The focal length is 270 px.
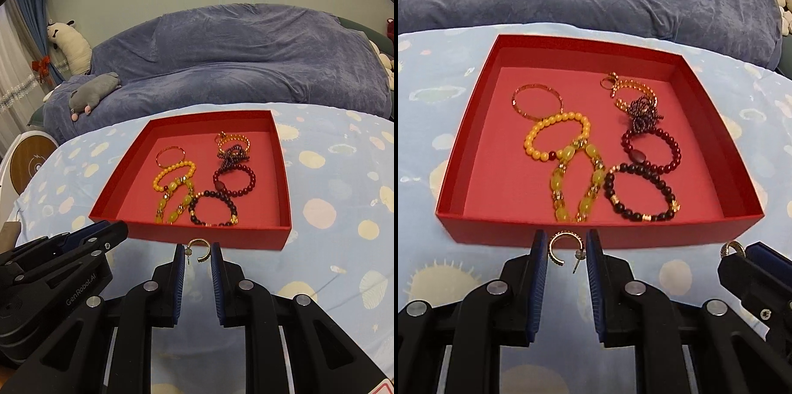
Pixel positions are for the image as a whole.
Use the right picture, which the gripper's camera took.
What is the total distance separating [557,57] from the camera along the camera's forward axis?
30.2 cm

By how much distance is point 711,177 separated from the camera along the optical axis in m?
0.265

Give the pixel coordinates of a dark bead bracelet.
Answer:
[641,195]

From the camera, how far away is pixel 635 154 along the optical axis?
254 mm

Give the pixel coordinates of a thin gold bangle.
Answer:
[537, 99]

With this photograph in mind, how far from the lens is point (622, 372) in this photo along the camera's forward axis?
0.520ft

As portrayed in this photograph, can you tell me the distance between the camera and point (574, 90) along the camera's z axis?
299 mm

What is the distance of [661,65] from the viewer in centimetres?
32.3

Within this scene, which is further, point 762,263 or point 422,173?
point 422,173

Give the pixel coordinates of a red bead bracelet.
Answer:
(652, 150)

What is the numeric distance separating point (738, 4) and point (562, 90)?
1150 mm

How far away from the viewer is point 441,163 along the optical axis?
0.215m

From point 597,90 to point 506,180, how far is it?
164mm

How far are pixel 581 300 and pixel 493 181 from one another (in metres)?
0.121

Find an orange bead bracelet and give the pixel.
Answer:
(558,139)

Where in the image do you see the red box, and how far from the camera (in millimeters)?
[741,222], 189 millimeters

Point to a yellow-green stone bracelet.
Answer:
(578, 185)

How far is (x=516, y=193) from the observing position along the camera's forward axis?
215mm

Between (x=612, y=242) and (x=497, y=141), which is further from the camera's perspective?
(x=497, y=141)

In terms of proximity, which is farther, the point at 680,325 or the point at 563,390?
the point at 563,390

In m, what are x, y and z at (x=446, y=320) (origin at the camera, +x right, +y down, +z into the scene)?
(-0.045, 0.041, 0.070)

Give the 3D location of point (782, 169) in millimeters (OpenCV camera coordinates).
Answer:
(260, -28, 302)

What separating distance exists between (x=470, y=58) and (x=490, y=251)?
281 mm
